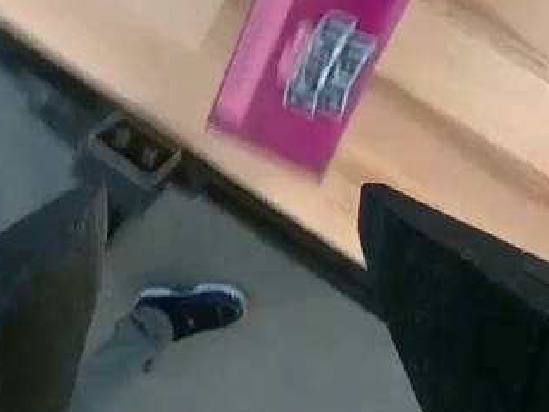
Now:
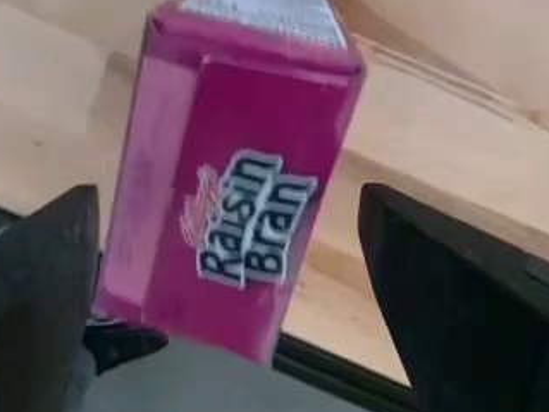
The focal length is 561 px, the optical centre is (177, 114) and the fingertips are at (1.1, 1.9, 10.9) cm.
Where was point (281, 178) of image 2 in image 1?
[353, 34]
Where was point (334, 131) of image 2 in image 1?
[391, 13]
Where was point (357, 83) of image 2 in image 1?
out of view
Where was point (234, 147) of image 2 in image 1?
[327, 8]
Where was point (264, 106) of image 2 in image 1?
out of view
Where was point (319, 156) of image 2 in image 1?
[380, 24]
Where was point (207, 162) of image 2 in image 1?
[306, 17]
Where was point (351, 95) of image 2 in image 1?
out of view
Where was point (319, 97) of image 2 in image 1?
out of view
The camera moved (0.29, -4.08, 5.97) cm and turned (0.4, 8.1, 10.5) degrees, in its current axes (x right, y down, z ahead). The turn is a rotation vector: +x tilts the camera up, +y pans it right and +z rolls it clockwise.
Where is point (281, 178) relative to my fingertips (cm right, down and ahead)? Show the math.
Match in image 1: (353, 34)
Lens distortion: small
Corrected for the turn = (353, 34) rotated by (-0.4, -8.1, -10.5) degrees = (253, 18)
Shift in y = 18 - 178 = -160 px
Pixels from centre = 18 - 114 = -96 px
Depth = (focal length × move down - pixels from centre × move ahead) / shift = (561 × (-4.08) - (-96) × 5.97) / (-160) = (-2288.88 - (-573.12)) / (-160) = -1715.76 / (-160) = 10.7 cm
Right of the camera = (x - centre x) × depth / focal length = (281 - 177) × 10.7 / 561 = 2.0 cm
Down from the camera = (y - centre y) × depth / focal length = (178 - 114) × 10.7 / 561 = 1.2 cm
From the fingertips = (right, down, depth) - fingertips = (2.0, 1.2, 10.7) - (1.1, 1.9, 10.9) = (0.9, -0.7, -0.2) cm
Between the fingers? yes
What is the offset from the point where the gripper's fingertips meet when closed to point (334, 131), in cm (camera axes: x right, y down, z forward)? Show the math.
Match in image 1: (391, 13)
Lens distortion: small
Corrected for the turn = (391, 13) rotated by (-0.4, -8.1, -10.5) degrees = (284, -8)
Shift in y = -8 - 131 = -139 px
Pixels from centre = -8 - 114 = -122 px
Depth = (focal length × move down - pixels from centre × move ahead) / shift = (561 × (-4.08) - (-122) × 5.97) / (-139) = (-2288.88 - (-728.34)) / (-139) = -1560.54 / (-139) = 11.2 cm
Right of the camera = (x - centre x) × depth / focal length = (334 - 177) × 11.2 / 561 = 3.1 cm
Down from the camera = (y - centre y) × depth / focal length = (131 - 114) × 11.2 / 561 = 0.3 cm
From the fingertips = (right, down, depth) - fingertips = (3.1, 0.3, 11.2) - (1.1, 1.9, 10.9) = (2.0, -1.6, 0.3) cm
Between the fingers? maybe
